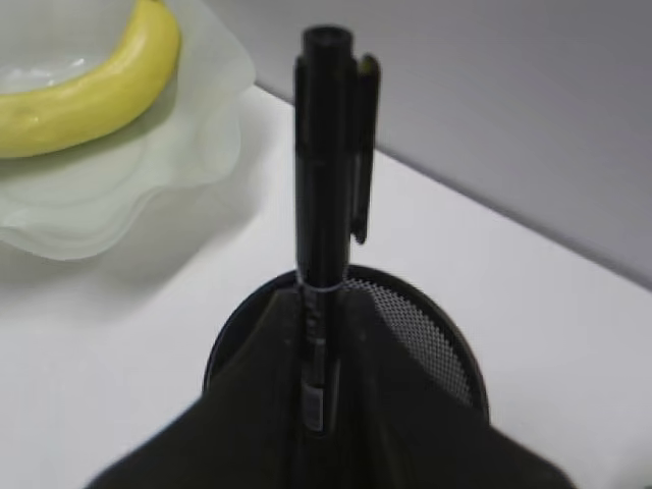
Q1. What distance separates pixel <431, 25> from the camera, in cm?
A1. around 26.0 centimetres

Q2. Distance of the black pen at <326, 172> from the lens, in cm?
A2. around 8.5 centimetres

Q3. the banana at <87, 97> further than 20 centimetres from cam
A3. yep

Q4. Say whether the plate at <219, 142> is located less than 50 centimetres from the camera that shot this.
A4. yep

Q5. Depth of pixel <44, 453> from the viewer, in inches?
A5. around 8.0 inches

